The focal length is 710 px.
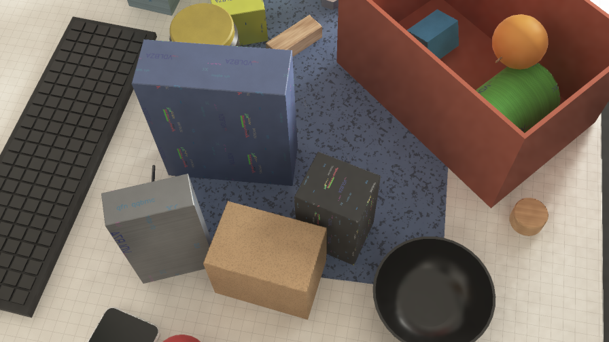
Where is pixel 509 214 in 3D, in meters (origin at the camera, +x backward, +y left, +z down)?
(-0.893, -0.258, 0.054)

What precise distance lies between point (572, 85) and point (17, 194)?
73.6 centimetres

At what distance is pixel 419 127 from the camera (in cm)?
92.3

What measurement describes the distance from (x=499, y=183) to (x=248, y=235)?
1.002 ft

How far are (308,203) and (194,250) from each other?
0.148m

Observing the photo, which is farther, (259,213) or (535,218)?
(535,218)

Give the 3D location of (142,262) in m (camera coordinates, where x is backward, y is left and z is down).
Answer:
(-0.802, 0.183, 0.103)

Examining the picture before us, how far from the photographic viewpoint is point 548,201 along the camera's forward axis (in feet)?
2.951

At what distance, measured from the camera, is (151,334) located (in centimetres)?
82.0

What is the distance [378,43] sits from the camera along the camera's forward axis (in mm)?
878

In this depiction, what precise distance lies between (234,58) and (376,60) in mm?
225

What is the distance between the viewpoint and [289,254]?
2.511 ft

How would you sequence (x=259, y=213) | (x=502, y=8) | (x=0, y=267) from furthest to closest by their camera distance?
1. (x=502, y=8)
2. (x=0, y=267)
3. (x=259, y=213)

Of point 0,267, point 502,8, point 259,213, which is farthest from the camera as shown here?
point 502,8

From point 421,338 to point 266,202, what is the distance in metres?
0.257

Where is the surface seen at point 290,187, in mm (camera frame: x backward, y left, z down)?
(-915, 18, 21)

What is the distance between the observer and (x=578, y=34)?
874 millimetres

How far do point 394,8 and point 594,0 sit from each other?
31.1 cm

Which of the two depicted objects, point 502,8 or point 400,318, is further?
point 502,8

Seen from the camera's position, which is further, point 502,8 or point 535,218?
point 502,8

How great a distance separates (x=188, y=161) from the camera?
88.6cm

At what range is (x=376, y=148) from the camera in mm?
940

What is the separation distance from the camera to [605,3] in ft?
6.424
